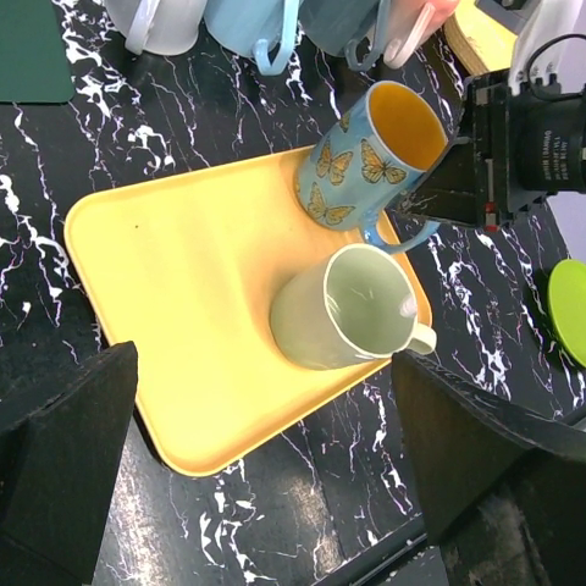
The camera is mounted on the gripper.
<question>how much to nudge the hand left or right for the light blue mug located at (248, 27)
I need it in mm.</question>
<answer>Left 24 mm.</answer>
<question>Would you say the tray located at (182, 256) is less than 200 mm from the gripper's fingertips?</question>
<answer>Nope.</answer>
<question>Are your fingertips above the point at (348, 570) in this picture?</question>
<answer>Yep.</answer>
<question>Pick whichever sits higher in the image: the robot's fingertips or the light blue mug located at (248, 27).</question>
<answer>The light blue mug located at (248, 27).</answer>
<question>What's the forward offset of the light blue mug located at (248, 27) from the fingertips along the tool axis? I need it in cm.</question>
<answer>About 39.7 cm.</answer>
